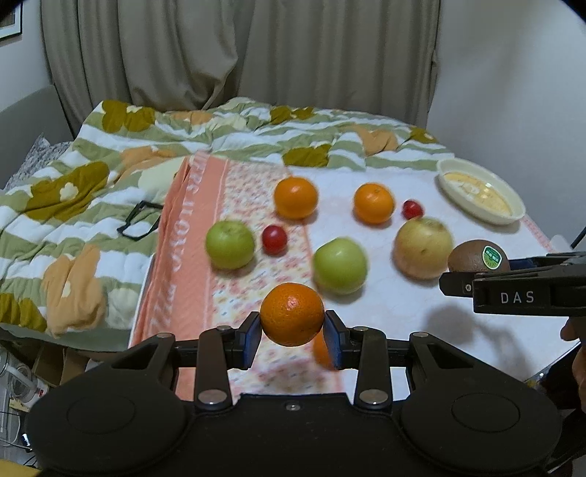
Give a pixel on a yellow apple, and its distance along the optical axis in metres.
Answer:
(422,247), 0.261 metres

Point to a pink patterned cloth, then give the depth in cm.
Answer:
(190, 250), 30.5 cm

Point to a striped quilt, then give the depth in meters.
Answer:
[91, 191], 0.694 meters

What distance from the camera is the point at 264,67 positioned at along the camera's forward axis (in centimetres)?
117.4

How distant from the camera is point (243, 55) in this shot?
3.600ft

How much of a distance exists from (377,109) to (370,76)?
8.90 inches

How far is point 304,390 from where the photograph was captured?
205mm

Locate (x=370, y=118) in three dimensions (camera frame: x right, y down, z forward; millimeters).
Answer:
(394, -703, 1237)

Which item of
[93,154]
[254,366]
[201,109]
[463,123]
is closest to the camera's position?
[254,366]

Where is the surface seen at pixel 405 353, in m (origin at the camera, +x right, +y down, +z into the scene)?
(0.045, 0.039, 0.098)

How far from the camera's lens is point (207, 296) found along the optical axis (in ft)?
0.863

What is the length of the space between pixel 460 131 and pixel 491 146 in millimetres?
231

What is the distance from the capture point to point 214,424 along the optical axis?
5.2 centimetres

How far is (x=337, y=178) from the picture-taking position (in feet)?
1.427

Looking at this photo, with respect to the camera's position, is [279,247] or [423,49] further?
[423,49]

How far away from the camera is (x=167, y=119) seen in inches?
34.92

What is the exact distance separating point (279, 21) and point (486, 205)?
4.296ft

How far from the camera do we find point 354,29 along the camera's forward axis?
1.044 meters

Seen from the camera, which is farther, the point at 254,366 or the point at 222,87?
the point at 222,87

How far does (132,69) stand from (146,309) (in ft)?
4.551
